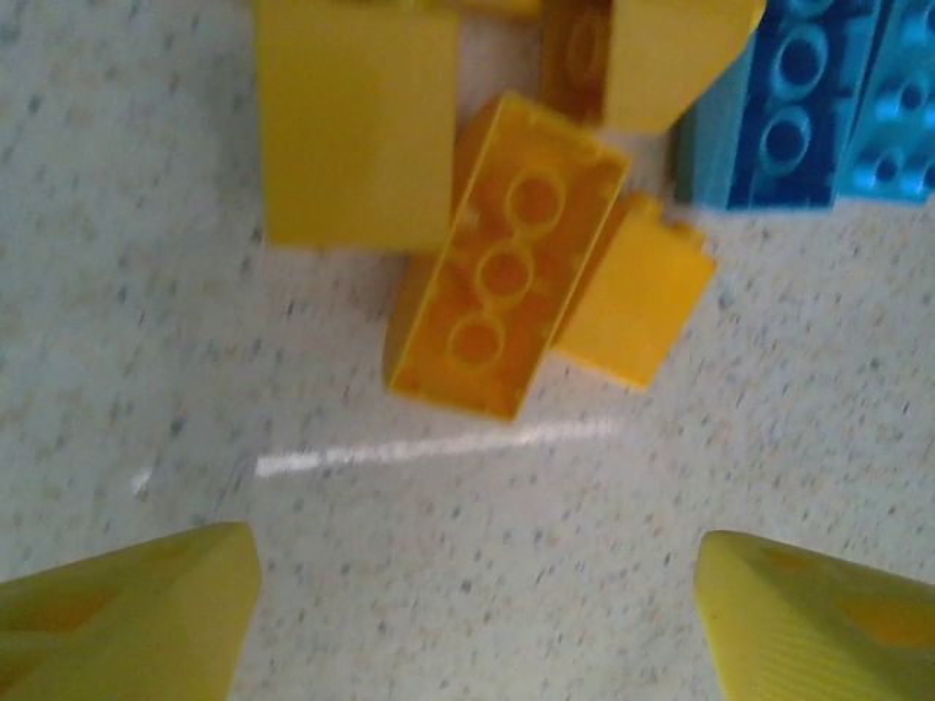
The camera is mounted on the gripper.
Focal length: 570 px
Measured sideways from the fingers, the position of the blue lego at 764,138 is 63 mm right.
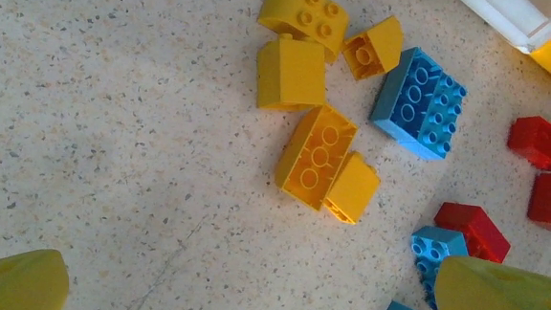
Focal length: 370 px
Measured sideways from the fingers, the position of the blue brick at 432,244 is 136 mm right.
